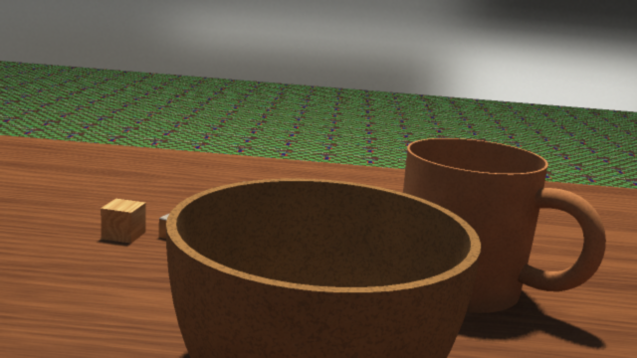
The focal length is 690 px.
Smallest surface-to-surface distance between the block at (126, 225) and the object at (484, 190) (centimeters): 15 cm
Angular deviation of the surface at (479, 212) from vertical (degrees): 1 degree
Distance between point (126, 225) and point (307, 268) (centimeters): 13 cm
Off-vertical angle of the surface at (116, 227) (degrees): 0 degrees
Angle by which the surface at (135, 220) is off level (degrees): 90 degrees
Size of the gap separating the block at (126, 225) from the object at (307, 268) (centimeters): 11 cm
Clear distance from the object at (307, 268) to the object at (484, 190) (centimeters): 3 cm
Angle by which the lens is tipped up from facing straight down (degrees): 73 degrees
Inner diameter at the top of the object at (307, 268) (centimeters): 11 cm
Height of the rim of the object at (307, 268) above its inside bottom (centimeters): 6 cm
